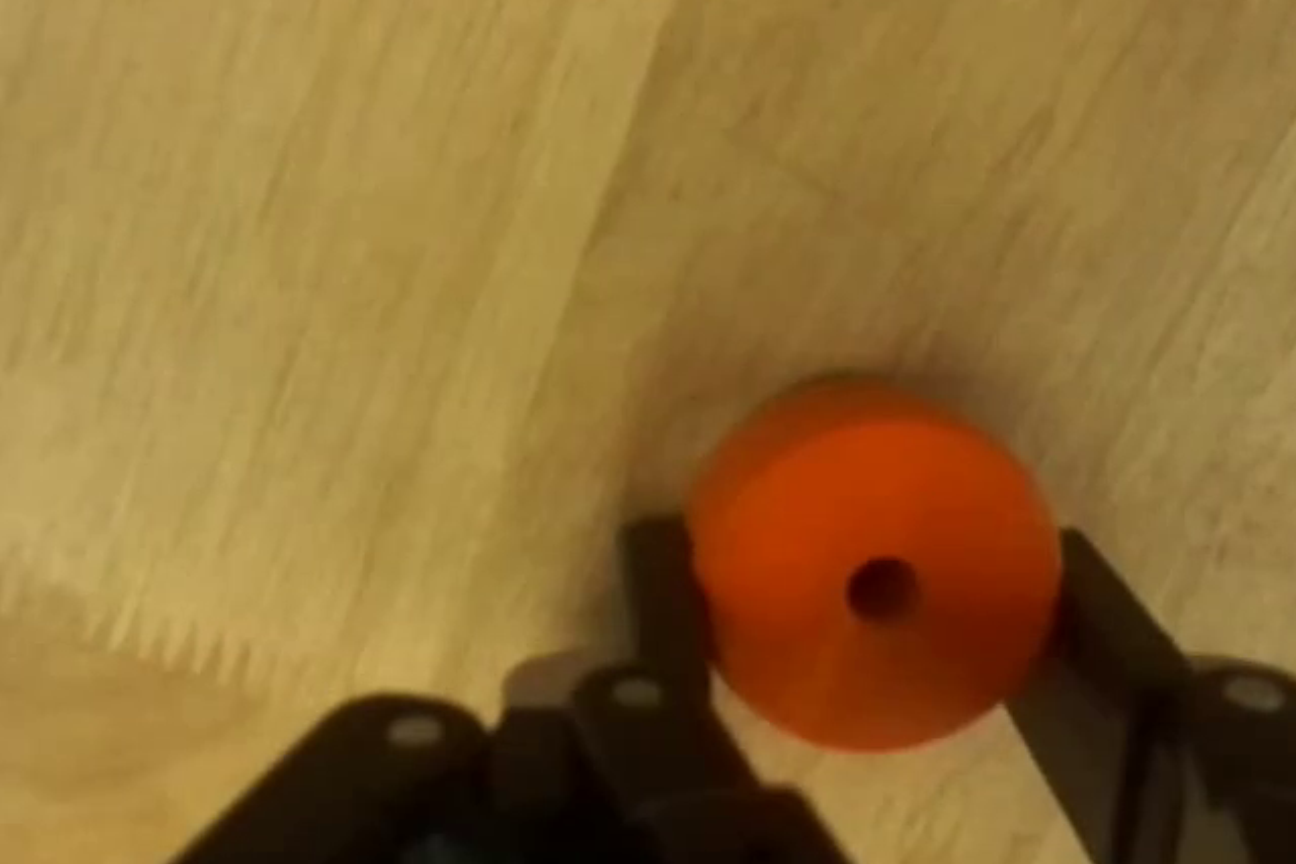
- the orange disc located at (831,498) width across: 1.4 in
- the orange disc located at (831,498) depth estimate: 5.9 in
